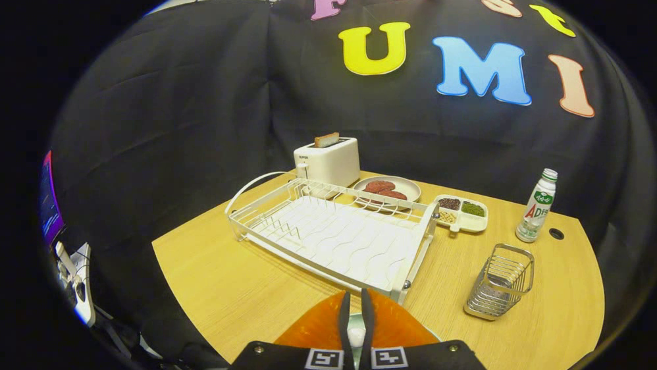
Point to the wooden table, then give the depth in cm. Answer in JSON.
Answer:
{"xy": [228, 278], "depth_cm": 34.4}

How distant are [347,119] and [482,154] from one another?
54.4 cm

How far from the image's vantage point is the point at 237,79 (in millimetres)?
815

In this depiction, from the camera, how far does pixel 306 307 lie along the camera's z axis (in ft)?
0.891

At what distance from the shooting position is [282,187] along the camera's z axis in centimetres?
56.7

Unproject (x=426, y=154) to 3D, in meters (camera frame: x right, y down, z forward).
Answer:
(0.356, -0.138, 0.730)

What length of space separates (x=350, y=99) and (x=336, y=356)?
887 millimetres

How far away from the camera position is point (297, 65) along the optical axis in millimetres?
851

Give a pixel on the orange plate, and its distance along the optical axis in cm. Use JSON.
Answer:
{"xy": [392, 324], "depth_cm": 8.1}

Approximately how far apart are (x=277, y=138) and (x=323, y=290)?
92.7 centimetres

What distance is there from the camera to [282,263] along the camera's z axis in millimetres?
386

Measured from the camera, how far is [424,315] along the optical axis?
0.229m

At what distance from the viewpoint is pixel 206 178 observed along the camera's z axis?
84.2 cm

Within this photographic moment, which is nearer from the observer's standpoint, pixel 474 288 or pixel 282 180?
pixel 474 288

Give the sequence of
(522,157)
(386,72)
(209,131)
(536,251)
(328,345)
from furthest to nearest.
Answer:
(209,131) → (386,72) → (522,157) → (536,251) → (328,345)

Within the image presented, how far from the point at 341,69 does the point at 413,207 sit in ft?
2.326

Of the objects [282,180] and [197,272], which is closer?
[197,272]

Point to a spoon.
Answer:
[356, 336]

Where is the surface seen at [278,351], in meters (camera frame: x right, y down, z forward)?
(-0.023, 0.072, 0.057)

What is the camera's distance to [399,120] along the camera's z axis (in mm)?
740
